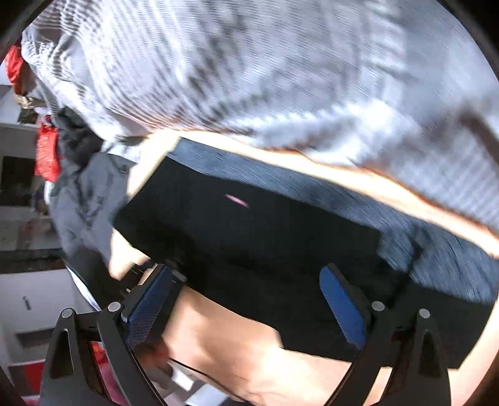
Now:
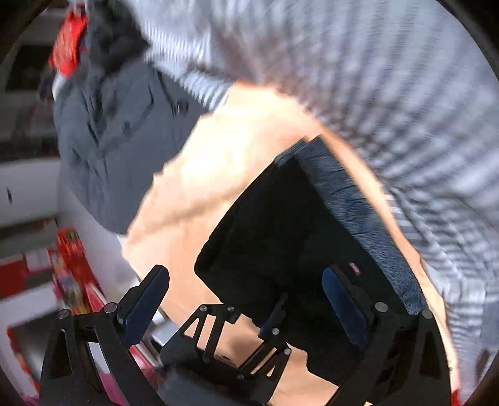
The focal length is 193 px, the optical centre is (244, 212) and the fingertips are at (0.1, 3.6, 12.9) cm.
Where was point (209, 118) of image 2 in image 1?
[136, 167]
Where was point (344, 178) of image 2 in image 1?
[202, 149]
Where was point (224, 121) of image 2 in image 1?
[142, 163]
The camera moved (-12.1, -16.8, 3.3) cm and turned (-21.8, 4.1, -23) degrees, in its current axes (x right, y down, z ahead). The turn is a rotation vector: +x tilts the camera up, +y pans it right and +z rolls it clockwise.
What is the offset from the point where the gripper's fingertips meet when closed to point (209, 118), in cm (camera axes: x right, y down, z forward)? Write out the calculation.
In image 1: (136, 167)
Lens distortion: too large to triangulate
Depth by eye ≈ 22.4 cm
Right of the camera ≈ -4.5 cm
Down from the camera ≈ -12.0 cm
From the fingertips = (right, down, depth) - fingertips = (-4.5, -12.0, 22.4) - (0.1, 3.6, 12.9) = (-4.6, -15.6, 9.5) cm
Between the fingers? no
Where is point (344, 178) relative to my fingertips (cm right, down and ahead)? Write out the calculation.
In image 1: (202, 149)
Lens distortion: large, but it mostly cancels out here
Corrected for the turn = (202, 149) rotated by (21.8, -4.1, 23) degrees = (228, 31)
Shift in y = 31 - 178 = -147 px
Pixels from centre = 31 - 212 = -181 px
Depth = (focal length × move down - pixels from centre × move ahead) / shift = (193 × (-16.8) - (-181) × 3.3) / (-147) = (-3242.4 - (-597.3)) / (-147) = -2645.1 / (-147) = 18.0 cm
Right of the camera ≈ 10.4 cm
Down from the camera ≈ -3.5 cm
From the fingertips = (right, down, depth) - fingertips = (10.4, -3.5, 18.0) - (0.1, 3.6, 12.9) = (10.3, -7.1, 5.1) cm
Between the fingers? no
